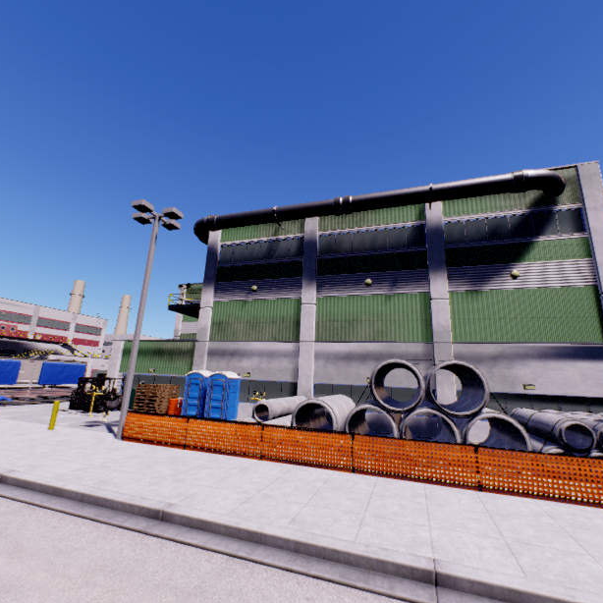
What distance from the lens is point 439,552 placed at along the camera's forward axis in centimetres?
521

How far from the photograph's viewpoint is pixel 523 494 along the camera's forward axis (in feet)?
26.3

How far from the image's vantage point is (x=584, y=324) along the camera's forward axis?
16018 mm

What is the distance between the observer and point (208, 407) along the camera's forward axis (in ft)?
63.3

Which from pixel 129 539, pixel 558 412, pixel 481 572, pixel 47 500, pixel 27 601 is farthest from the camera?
pixel 558 412

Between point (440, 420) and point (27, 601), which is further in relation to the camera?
point (440, 420)

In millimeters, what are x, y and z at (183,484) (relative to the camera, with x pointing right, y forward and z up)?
(-2910, 7760, -4492)

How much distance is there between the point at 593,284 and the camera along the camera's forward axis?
16.3 m

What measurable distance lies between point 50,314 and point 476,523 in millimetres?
84064

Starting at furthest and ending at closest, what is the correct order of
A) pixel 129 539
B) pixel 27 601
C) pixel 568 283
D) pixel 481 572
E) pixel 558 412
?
pixel 568 283 > pixel 558 412 > pixel 129 539 > pixel 481 572 > pixel 27 601

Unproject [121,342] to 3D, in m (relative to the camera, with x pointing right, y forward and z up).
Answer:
(-14.47, 25.17, -3.25)

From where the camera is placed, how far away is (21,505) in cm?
681

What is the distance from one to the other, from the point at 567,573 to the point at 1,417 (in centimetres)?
2380

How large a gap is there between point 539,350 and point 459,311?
13.7 ft

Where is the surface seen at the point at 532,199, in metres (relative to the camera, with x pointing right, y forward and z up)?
(13.34, 18.15, 5.88)

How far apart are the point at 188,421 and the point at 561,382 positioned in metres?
17.6

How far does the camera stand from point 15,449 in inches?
404

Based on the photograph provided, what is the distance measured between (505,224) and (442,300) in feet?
19.1

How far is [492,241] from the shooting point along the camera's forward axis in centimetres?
1831

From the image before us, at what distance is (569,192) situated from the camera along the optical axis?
1765 centimetres

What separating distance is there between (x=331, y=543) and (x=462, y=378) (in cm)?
1237

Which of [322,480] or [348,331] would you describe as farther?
[348,331]

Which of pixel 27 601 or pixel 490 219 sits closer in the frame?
pixel 27 601
